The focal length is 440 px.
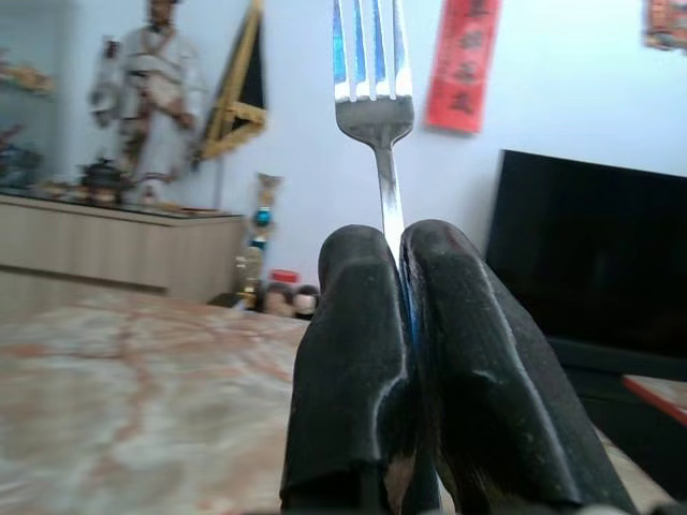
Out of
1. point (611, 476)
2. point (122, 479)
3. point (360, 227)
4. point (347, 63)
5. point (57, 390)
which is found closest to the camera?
point (611, 476)

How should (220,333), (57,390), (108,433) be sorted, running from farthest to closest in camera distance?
(220,333) → (57,390) → (108,433)

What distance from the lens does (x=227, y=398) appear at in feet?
1.700

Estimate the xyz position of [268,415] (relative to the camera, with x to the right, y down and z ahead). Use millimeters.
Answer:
(-85, 181, 492)

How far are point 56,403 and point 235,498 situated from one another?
241 millimetres

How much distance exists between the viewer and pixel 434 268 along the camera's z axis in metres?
0.072

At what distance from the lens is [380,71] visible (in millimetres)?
124

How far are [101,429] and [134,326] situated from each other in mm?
368

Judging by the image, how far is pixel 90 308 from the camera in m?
0.819

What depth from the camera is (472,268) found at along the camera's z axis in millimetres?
70

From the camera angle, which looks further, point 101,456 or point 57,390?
point 57,390

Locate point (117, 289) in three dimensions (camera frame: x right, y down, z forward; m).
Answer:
(-0.549, 0.079, 1.046)

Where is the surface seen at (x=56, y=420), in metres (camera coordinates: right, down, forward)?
(-0.282, 0.160, 0.423)

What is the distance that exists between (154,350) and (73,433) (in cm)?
24.7

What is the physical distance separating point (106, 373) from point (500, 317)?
58.6 cm

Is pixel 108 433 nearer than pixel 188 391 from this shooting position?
Yes

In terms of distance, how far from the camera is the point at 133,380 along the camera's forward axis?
1.740 ft

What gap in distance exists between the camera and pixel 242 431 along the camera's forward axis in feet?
1.476

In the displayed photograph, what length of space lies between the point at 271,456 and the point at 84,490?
0.504 ft

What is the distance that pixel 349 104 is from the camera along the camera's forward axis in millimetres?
122

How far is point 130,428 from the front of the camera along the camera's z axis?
1.402 ft

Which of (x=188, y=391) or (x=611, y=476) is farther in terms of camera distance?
(x=188, y=391)
